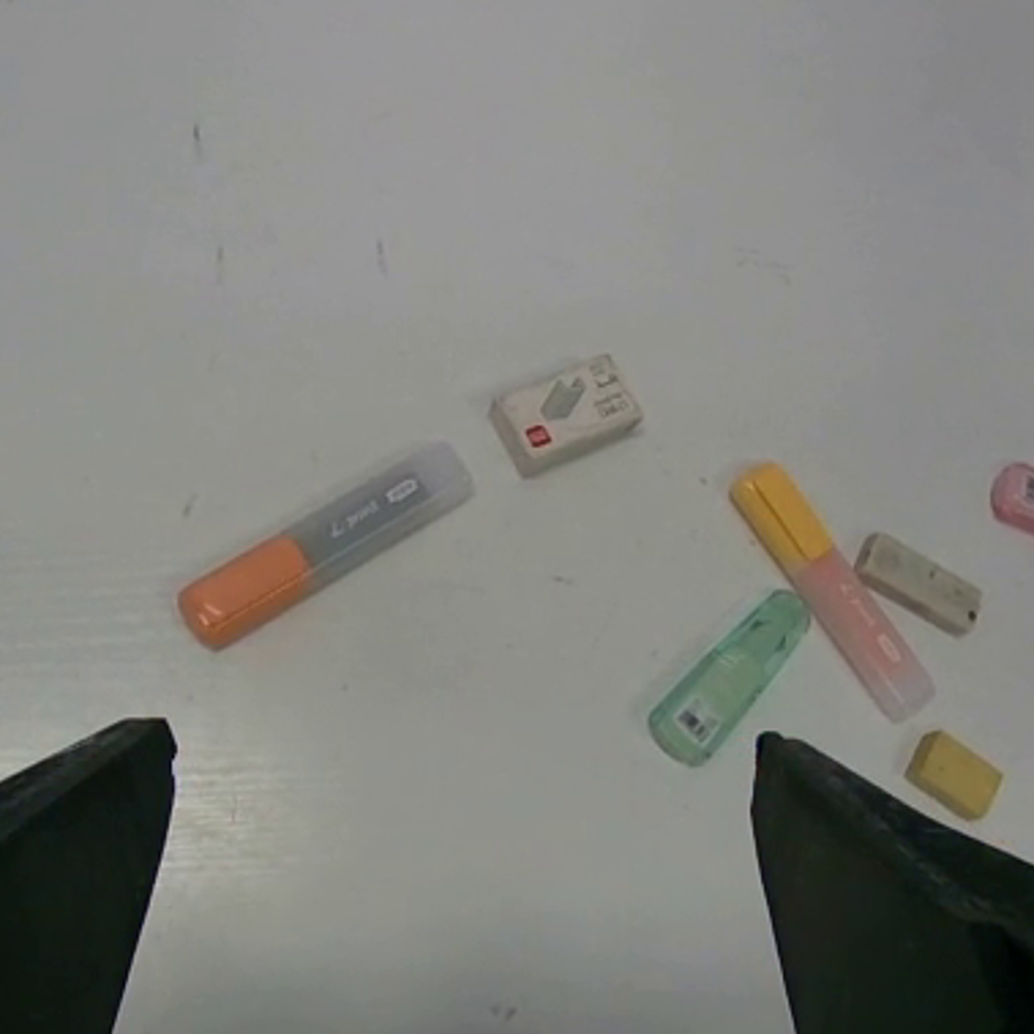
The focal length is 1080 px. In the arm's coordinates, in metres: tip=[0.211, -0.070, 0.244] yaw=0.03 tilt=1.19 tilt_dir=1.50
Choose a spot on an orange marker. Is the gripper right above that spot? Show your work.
Orange marker: at (326, 544)
Going straight down, the gripper lands at: (316, 871)
Gap right in the picture ≈ -0.004 m
Gap up in the picture ≈ 0.114 m
Picture right, in the arm's axes = (cos(yaw), sin(yaw)) = (cos(0.03), sin(0.03)) = (1.000, 0.030)
Picture up, in the arm's axes = (-sin(yaw), cos(yaw)) = (-0.030, 1.000)
Move = gap right × picture right + gap up × picture up = -0.004 × (1.000, 0.030) + 0.114 × (-0.030, 1.000) = (-0.007, 0.114) m
New position = tip + move = (0.211, -0.070) + (-0.007, 0.114) = (0.204, 0.044) m
Length of the move = √((-0.007)² + 0.114²) = 0.114 m
Lined up (within 0.02 m)? 0.114 ≥ 0.02, so no
